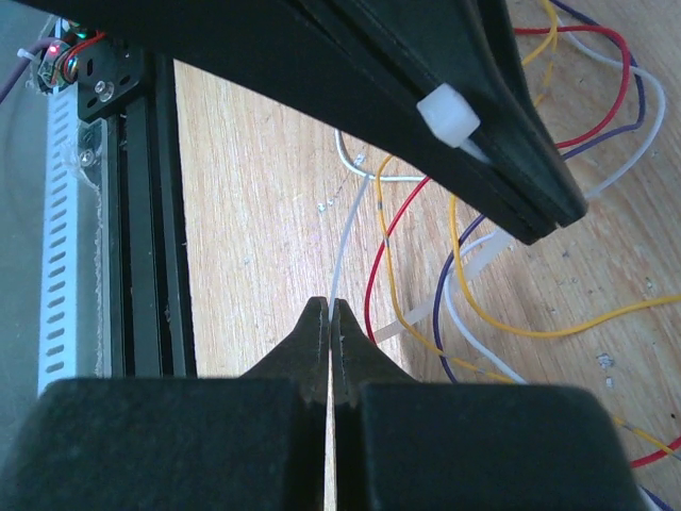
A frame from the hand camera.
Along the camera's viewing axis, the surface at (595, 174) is 6 in out.
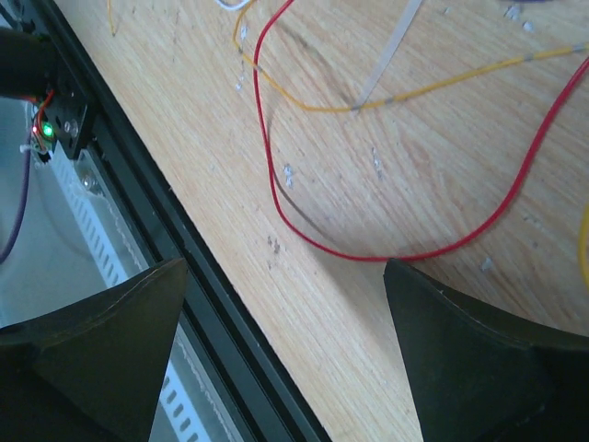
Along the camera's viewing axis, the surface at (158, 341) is 5 in out.
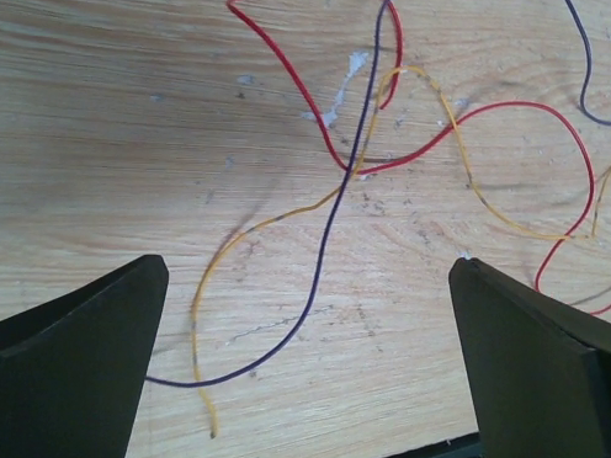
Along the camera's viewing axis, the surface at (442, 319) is 10 in out.
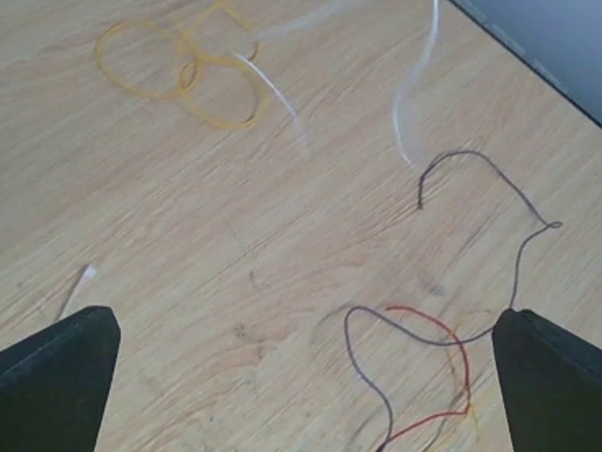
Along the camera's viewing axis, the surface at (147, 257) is 18 in out.
